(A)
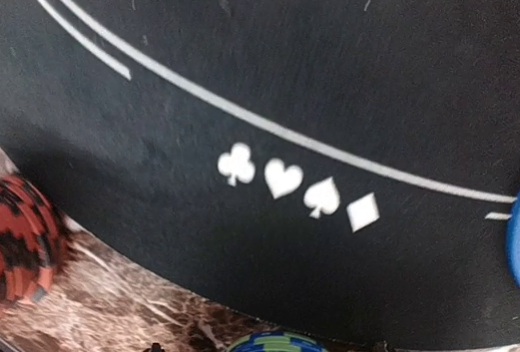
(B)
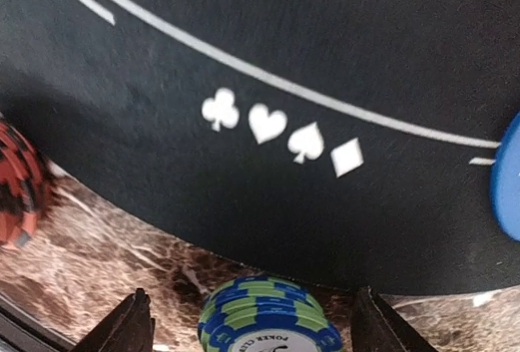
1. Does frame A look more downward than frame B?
no
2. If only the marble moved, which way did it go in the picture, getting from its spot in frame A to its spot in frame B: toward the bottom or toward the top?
toward the top
